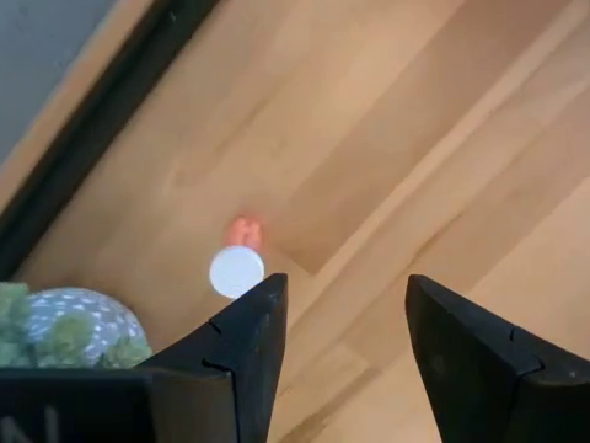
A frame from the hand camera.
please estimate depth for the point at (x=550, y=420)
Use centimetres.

4.9 centimetres

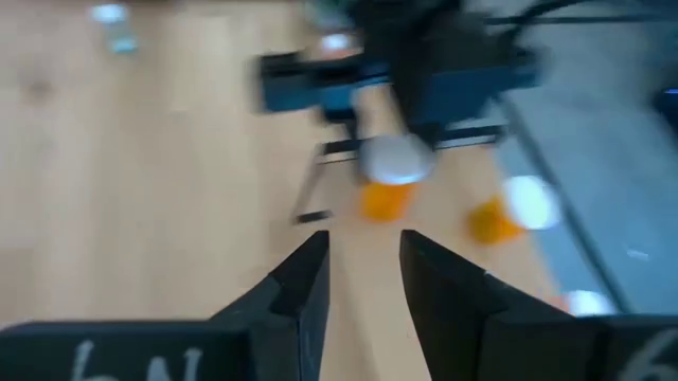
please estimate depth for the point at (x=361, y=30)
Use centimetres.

19.7 centimetres

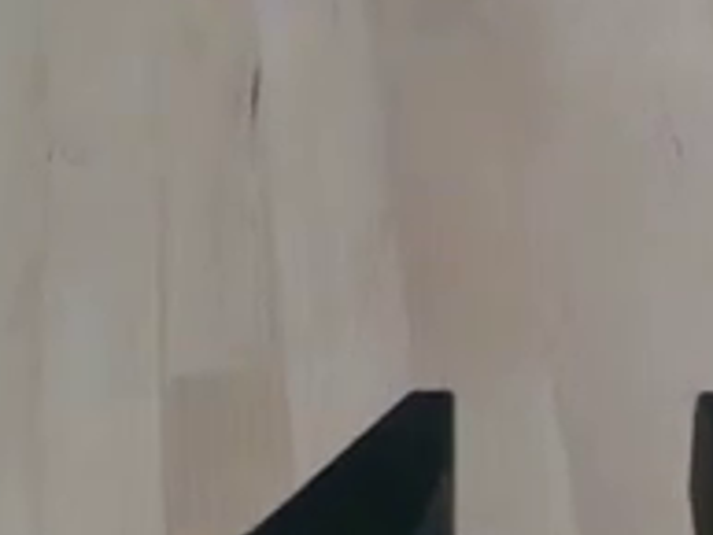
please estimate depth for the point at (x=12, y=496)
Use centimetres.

43.9 centimetres

